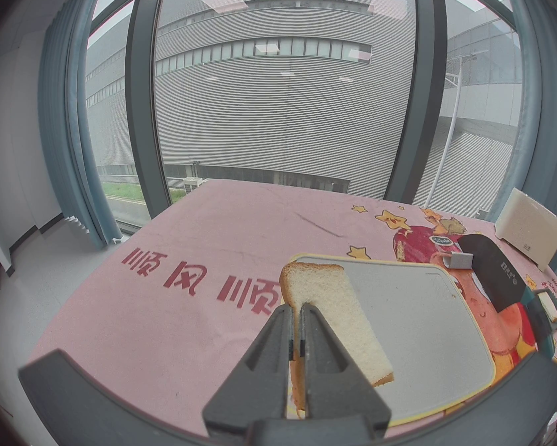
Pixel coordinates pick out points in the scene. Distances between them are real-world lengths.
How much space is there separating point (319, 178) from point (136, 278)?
2.627 ft

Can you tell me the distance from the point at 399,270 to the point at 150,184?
1.287 metres

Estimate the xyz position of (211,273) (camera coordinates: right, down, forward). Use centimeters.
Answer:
(-8.6, 6.4, 21.2)

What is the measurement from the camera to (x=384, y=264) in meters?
0.230

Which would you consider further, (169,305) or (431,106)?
(431,106)

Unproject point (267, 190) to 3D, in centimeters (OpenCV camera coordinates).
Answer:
(-3.0, -8.3, 44.8)

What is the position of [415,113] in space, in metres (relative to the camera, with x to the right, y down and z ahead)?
(0.571, -0.466, 0.528)

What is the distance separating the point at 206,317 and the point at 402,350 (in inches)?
7.85

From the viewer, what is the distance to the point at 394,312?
0.160 metres

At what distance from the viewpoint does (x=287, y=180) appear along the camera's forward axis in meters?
0.876

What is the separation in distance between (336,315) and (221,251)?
0.203m

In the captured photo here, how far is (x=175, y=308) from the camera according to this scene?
0.542ft

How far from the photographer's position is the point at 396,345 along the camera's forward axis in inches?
5.01

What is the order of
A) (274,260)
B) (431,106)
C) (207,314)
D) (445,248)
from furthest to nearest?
(431,106) > (445,248) > (274,260) > (207,314)

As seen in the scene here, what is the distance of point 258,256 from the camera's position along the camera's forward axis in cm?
24.2

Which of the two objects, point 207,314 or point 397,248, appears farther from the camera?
point 397,248

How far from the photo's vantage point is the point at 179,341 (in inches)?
5.34

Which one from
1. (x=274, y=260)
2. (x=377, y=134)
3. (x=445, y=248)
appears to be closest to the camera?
(x=274, y=260)

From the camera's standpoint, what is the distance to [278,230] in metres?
0.301

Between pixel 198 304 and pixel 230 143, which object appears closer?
pixel 198 304

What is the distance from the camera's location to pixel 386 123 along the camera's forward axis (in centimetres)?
61.4

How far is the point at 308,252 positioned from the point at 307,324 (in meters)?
0.190

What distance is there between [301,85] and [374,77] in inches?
12.42
